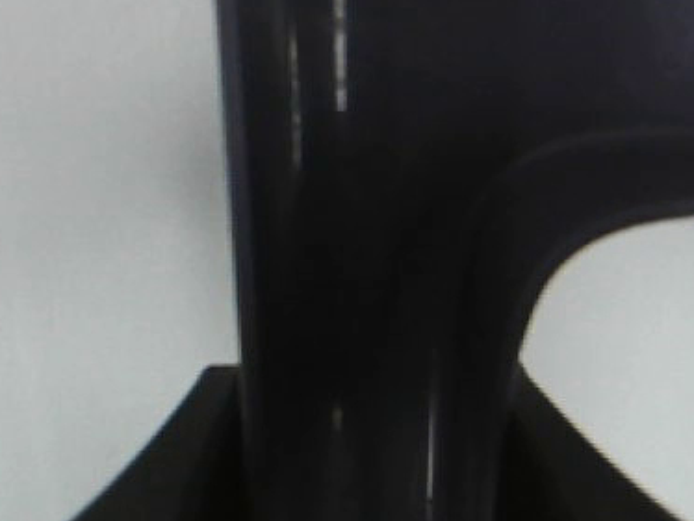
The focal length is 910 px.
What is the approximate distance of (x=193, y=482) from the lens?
90 millimetres

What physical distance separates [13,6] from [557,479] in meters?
0.138

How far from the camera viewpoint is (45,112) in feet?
0.593

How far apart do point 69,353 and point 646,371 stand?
0.412 ft

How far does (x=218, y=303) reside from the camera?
0.196 metres

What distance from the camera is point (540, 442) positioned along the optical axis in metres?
0.096

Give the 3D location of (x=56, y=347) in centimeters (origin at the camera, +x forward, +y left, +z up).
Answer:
(19.8, 6.2, -1.8)

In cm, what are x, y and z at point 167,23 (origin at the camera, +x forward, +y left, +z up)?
(17.6, 3.5, 4.6)

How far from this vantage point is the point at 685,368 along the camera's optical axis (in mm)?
206

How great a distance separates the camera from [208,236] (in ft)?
0.626

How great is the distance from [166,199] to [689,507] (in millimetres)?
138

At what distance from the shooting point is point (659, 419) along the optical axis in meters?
0.210

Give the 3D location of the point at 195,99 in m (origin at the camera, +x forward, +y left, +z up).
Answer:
(0.181, 0.030, 0.032)

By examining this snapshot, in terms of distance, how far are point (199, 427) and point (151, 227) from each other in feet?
0.314

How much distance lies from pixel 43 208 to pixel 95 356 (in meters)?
0.034

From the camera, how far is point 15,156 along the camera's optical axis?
7.22 inches

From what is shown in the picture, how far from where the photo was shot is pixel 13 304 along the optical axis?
194 mm

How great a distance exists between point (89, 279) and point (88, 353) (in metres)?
0.017
